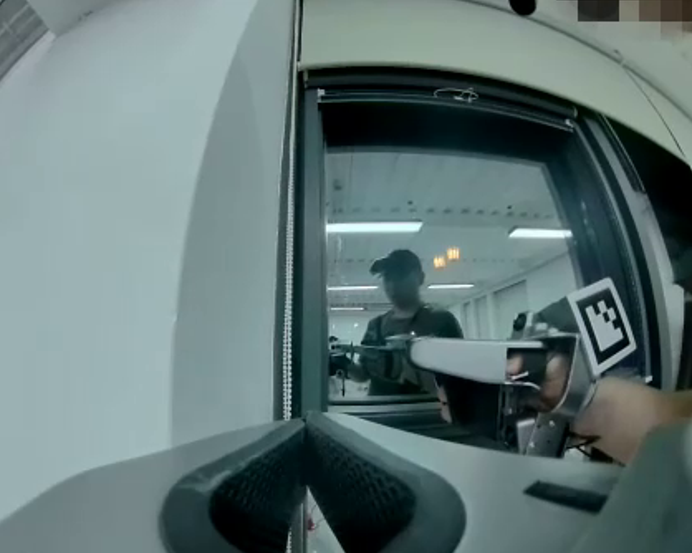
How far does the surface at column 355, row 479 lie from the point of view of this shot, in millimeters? ~72 millimeters
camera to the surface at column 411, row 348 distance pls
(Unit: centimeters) ~20.7 centimeters
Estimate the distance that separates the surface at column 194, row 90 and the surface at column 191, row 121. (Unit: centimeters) ~4.2 centimeters
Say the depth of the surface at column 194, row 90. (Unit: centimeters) ~16.8 centimeters
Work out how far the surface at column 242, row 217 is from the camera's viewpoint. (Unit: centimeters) ~24.6 centimeters
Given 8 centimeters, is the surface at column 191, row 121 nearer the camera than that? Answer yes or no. no
